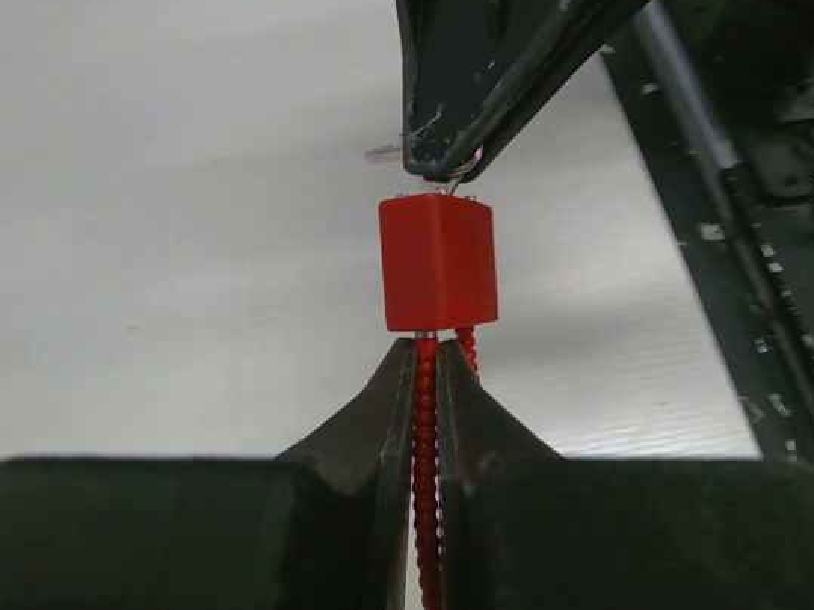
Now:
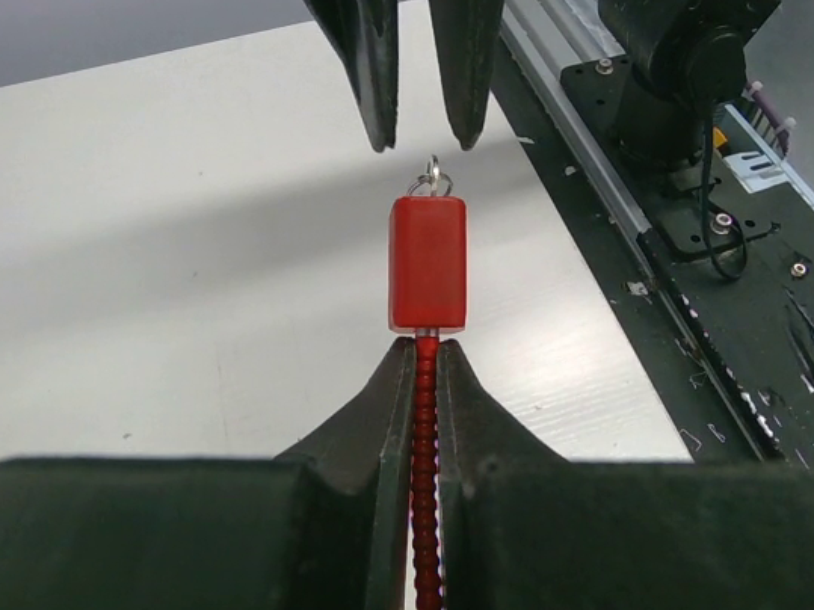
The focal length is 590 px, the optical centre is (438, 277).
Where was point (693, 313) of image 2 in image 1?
[777, 266]
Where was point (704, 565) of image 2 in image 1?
on the gripper
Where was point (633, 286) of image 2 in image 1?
[707, 228]
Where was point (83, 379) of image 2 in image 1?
[98, 264]
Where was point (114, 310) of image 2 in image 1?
[134, 194]
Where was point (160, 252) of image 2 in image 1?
[188, 136]
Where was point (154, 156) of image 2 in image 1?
[190, 29]
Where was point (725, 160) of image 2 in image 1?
out of view
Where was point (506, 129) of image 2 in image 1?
hidden
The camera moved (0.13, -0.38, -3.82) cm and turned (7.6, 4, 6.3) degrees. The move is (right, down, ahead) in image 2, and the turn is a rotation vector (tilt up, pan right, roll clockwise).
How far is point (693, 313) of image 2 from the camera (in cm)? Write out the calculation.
Match in image 1: (777, 266)
Lens distortion: small
With the camera's turn undone = (777, 266) rotated by (-7.6, -4, -6.3) degrees = (726, 310)
Shift in x = 726 - 693 = 33 px
Pixels from centre = 726 - 438 = 288 px
Depth = (focal length × move right - pixels from centre × move ahead) / shift = (590 × 0.13 - 288 × (-3.82)) / 33 = (76.7 - (-1100.16)) / 33 = 1176.86 / 33 = 35.7 cm
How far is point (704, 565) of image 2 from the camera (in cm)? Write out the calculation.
Match in image 1: it moves with the camera, so can't triangulate
Estimated depth ≈ 3.0 cm
